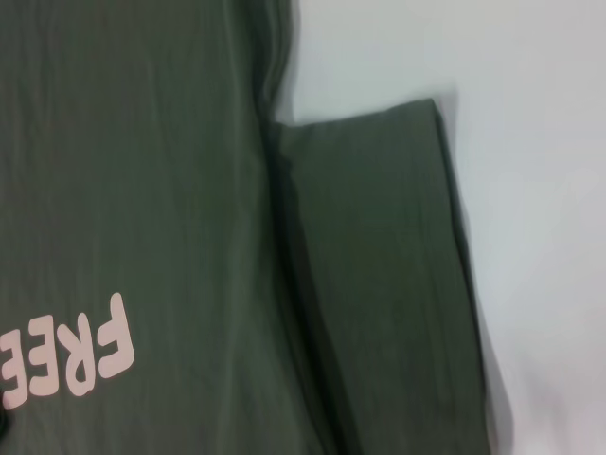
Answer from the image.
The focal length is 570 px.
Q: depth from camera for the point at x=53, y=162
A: 40.8 centimetres
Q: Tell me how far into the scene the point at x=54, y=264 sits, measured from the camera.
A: 39.7 centimetres
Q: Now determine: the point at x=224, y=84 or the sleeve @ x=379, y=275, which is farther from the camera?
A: the point at x=224, y=84
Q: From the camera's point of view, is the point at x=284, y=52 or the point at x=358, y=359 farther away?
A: the point at x=284, y=52
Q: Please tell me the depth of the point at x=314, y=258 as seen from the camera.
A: 27.1 centimetres
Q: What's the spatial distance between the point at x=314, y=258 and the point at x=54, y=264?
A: 21.8 centimetres
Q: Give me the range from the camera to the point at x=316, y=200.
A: 27.3 centimetres
